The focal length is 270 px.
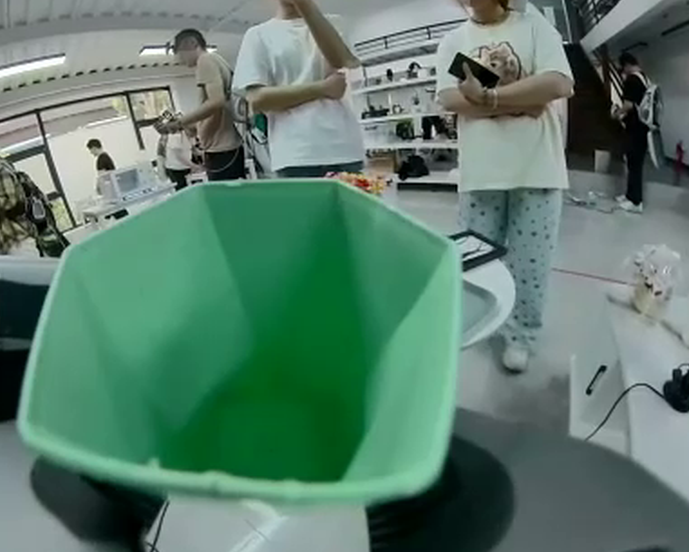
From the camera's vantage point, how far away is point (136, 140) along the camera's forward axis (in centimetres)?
318.7

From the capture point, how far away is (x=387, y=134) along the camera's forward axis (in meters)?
3.45

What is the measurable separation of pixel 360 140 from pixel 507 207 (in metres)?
0.60

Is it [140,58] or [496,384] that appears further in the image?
[140,58]

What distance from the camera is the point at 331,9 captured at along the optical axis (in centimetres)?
290.0

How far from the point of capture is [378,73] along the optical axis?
3276mm

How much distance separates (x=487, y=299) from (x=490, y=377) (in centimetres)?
82.3

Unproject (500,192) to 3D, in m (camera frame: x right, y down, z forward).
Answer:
(0.579, -0.287, 0.971)

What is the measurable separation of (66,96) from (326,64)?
457.2 centimetres

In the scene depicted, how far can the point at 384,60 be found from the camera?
10.196ft

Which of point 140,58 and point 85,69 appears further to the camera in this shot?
point 140,58

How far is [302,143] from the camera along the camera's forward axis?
88.0cm

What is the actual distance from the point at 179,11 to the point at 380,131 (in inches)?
115.56

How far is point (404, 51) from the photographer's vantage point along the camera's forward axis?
2916 mm

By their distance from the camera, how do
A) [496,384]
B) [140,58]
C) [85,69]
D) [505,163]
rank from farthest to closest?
[140,58] > [85,69] > [496,384] > [505,163]

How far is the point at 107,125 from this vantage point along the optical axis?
2.77 meters

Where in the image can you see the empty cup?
[248,333]

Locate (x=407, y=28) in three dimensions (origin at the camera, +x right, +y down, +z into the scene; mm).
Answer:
(1131, -3390, 3114)
